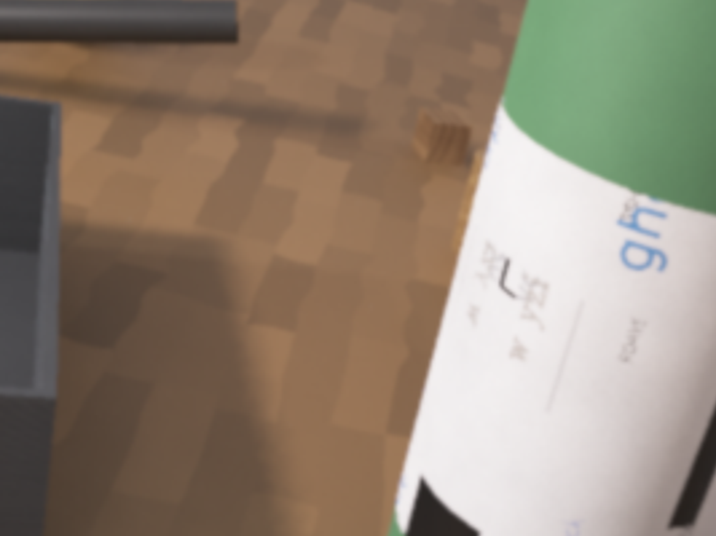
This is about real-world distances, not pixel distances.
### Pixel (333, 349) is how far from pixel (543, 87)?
24.3 cm

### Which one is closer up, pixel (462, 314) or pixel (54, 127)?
pixel (462, 314)

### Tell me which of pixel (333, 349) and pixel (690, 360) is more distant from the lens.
pixel (333, 349)

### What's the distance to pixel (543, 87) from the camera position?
27.5 cm

